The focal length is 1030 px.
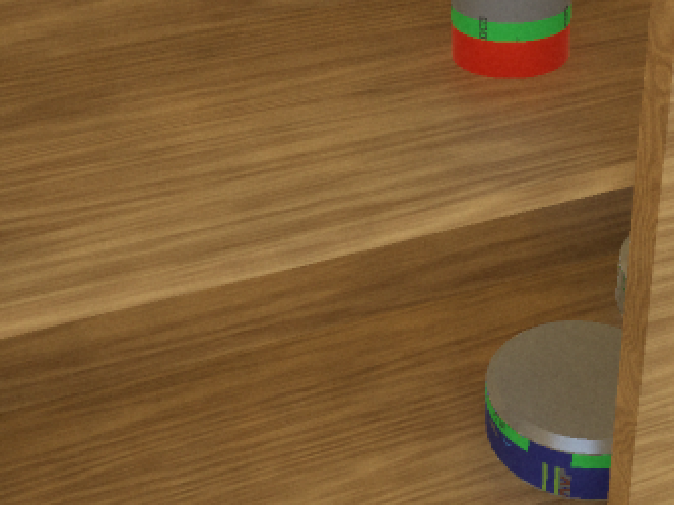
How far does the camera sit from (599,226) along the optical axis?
0.578m

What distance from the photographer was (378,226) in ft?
1.020

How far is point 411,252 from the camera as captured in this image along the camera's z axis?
546 millimetres

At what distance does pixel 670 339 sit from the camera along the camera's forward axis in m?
0.356

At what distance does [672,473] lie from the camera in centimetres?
39.6

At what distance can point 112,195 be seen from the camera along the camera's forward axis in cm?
33.4

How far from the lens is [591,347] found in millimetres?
475

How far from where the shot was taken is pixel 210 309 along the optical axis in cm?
52.6

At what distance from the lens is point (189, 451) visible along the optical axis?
1.609ft
